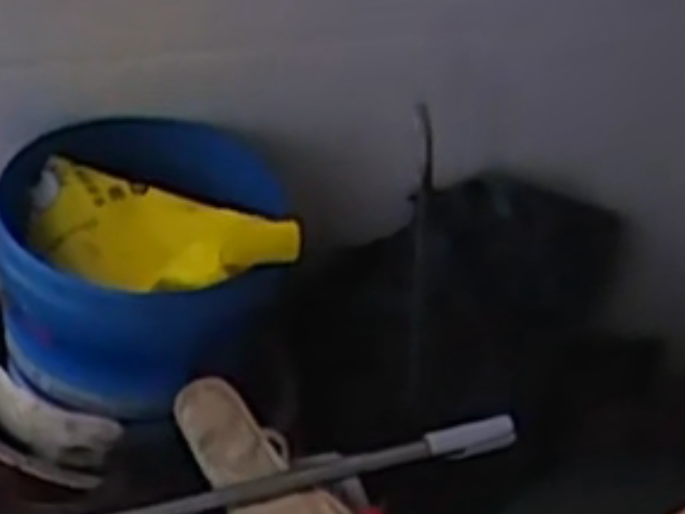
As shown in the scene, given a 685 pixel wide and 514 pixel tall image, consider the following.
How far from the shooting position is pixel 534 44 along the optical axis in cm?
142.8

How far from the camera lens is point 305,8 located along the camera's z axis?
1.307 meters

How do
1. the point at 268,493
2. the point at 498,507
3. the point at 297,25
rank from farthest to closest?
the point at 498,507, the point at 297,25, the point at 268,493

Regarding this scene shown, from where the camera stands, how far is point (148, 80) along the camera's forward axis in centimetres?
131.2

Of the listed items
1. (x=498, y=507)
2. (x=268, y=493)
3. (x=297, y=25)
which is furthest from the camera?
(x=498, y=507)

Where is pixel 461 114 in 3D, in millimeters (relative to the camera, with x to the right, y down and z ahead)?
(115, -138, 1434)

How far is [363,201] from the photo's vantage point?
1.449 metres

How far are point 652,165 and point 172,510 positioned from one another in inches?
25.10

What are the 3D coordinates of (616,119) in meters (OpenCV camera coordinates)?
(0.273, -0.137, 1.491)

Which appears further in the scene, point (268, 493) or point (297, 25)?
point (297, 25)

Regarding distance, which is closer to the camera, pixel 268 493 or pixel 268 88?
pixel 268 493

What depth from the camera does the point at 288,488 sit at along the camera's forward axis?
46.73 inches

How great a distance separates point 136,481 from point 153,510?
1.28 inches

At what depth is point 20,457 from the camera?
125.6 centimetres

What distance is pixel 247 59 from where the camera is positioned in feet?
4.373

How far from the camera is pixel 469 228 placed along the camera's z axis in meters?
1.482

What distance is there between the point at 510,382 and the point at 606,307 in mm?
126

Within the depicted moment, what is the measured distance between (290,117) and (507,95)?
22.0 cm

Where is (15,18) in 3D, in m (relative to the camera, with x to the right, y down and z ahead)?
(-0.279, -0.204, 1.228)

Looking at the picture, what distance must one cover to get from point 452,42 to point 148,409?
45.2 cm

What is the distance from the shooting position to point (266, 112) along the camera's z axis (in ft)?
4.522

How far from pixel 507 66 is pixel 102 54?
40.3cm
